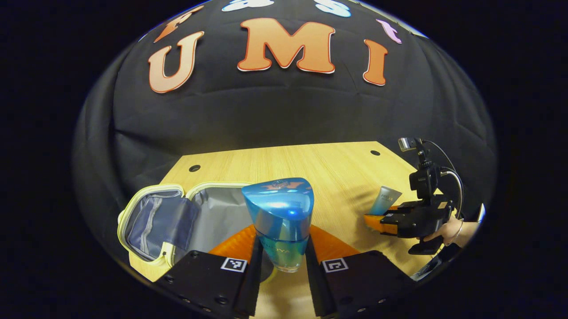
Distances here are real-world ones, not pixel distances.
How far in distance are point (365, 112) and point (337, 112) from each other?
0.18 metres

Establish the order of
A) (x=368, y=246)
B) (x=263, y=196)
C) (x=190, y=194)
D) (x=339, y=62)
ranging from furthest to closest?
(x=339, y=62) > (x=190, y=194) > (x=368, y=246) > (x=263, y=196)

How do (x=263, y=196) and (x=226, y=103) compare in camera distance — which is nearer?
(x=263, y=196)

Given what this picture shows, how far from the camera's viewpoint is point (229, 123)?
567 millimetres

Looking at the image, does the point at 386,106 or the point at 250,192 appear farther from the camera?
the point at 386,106

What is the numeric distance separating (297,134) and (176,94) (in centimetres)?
59.4

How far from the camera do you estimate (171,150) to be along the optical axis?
1.929ft

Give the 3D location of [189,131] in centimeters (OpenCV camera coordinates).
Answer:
(-44.1, -16.4, 55.2)

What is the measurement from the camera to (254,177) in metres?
0.51

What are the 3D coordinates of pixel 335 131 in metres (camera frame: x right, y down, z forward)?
(0.266, -0.176, 0.668)

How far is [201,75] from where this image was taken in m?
0.38

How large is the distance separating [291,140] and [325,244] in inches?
23.86

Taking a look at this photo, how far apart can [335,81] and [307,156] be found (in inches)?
15.94

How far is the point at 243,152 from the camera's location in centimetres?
66.9

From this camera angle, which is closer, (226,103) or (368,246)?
(368,246)

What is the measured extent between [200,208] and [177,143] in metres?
0.47

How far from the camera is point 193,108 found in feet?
1.56

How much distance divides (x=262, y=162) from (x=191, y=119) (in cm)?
39.7

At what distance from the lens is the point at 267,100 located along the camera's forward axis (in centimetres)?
51.2

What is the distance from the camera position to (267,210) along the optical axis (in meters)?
0.08

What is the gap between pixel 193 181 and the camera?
473mm

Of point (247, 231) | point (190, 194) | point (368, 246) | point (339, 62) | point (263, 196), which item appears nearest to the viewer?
point (263, 196)

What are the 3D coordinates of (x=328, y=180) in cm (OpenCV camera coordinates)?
(15.8, 7.0, 47.5)
